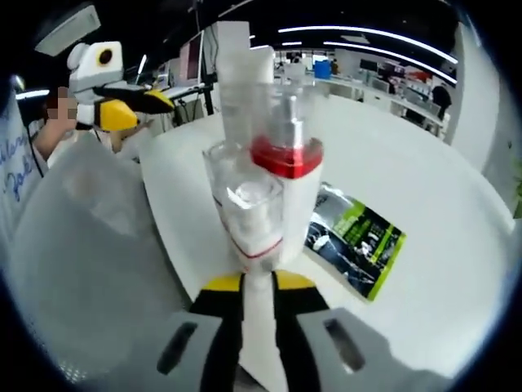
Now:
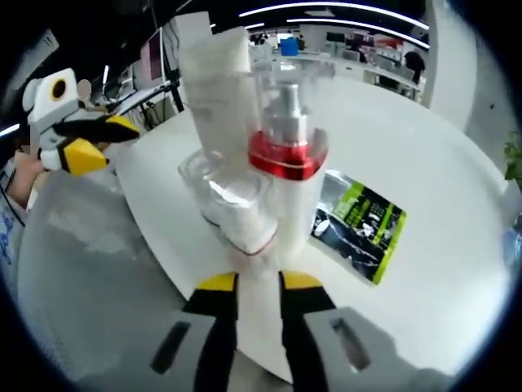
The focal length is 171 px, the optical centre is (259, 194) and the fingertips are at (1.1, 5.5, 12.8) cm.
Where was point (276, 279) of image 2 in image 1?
[270, 280]
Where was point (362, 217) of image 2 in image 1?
[362, 235]
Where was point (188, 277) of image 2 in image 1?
[194, 276]
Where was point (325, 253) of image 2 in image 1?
[321, 266]
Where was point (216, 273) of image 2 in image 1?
[222, 273]
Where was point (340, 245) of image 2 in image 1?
[337, 260]
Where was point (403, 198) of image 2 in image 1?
[404, 221]
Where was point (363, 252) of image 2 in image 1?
[359, 270]
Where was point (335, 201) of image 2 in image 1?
[336, 218]
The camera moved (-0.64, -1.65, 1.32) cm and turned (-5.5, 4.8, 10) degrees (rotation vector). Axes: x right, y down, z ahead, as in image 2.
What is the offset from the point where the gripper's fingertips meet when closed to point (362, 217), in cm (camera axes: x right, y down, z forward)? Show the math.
In image 1: (362, 235)
Lens distortion: large, but it has little effect on this depth
Corrected for the turn = (362, 235) rotated by (5.5, -4.8, -10) degrees = (346, 200)
Parallax in y = 200 - 217 = -17 px
Pixels from centre = 200 - 194 = 6 px
Depth = (focal length × move down - pixels from centre × move ahead) / parallax = (171 × (-1.65) - 6 × 1.32) / (-17) = (-282.15 - 7.92) / (-17) = -290.07 / (-17) = 17.1 cm
Right of the camera ≈ 12.0 cm
Down from the camera ≈ 2.6 cm
Offset = (right, down, depth) - fingertips = (12.0, 2.6, 17.1) - (1.1, 5.5, 12.8) = (10.9, -2.9, 4.3) cm
Between the fingers? no
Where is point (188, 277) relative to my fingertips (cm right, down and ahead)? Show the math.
In image 1: (194, 276)
Lens distortion: too large to triangulate
Depth by eye ≈ 16.2 cm
Right of the camera ≈ -7.8 cm
Down from the camera ≈ 9.1 cm
Offset = (right, down, depth) - fingertips = (-7.8, 9.1, 16.2) - (1.1, 5.5, 12.8) = (-8.9, 3.6, 3.4) cm
Between the fingers? no
